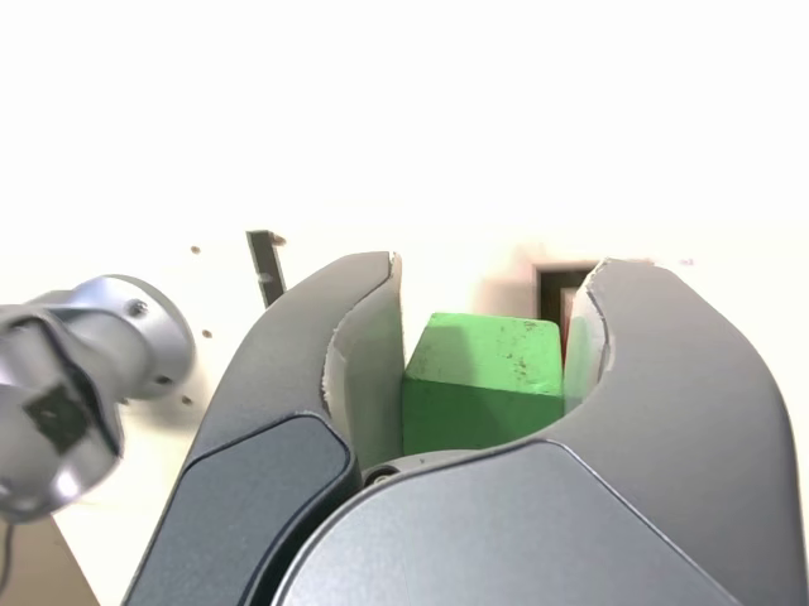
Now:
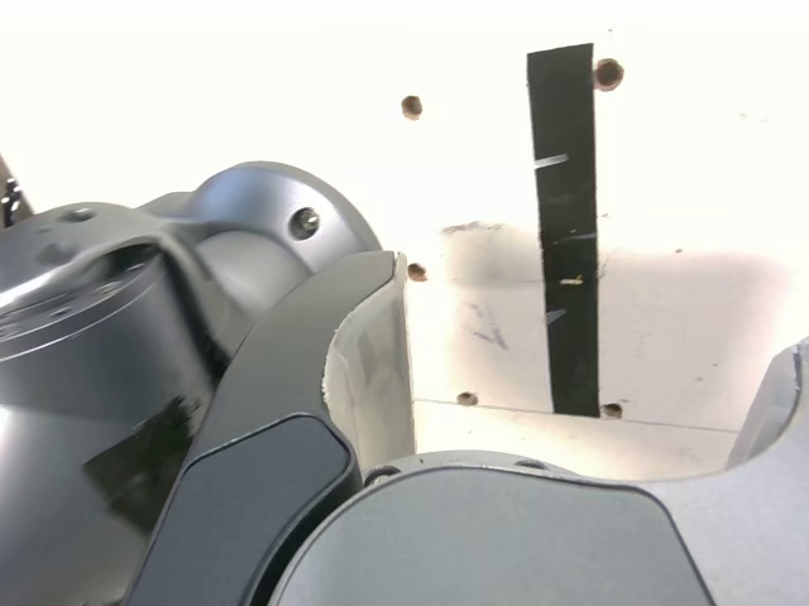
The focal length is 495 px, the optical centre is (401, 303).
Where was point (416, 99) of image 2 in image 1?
[197, 247]
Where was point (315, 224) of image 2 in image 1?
[144, 308]
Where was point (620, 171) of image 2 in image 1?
[294, 283]
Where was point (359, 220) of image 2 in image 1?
[171, 306]
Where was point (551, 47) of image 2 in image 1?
[255, 229]
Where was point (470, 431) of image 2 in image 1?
hidden
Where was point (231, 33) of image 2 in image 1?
[96, 208]
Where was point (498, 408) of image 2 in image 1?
hidden
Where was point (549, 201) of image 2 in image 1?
[266, 296]
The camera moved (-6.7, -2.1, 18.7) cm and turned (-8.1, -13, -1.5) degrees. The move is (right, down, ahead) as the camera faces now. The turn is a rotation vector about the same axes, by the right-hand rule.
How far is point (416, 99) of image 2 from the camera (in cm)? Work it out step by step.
Same point in image 1: (197, 247)
Lens distortion: small
Corrected for the turn = (197, 247) rotated by (8.1, 13, 1.5) degrees = (318, 176)
Disparity in x = 318 − 416 = -98 px
Pixels from centre = 318 − 401 = -83 px
Depth = (focal length × move right − pixels from centre × move ahead) / disparity = (495 × (-6.7) − (-83) × 18.7) / (-98) = (-3316.5 − (-1552.1)) / (-98) = -1764.4 / (-98) = 18.0 cm
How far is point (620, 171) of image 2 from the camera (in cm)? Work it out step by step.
Same point in image 1: (294, 283)
Lens distortion: small
Corrected for the turn = (294, 283) rotated by (8.1, 13, 1.5) degrees = (409, 212)
Disparity in x = 409 − 620 = -211 px
Pixels from centre = 409 − 401 = 8 px
Depth = (focal length × move right − pixels from centre × move ahead) / disparity = (495 × (-6.7) − 8 × 18.7) / (-211) = (-3316.5 − 149.6) / (-211) = -3466.1 / (-211) = 16.4 cm
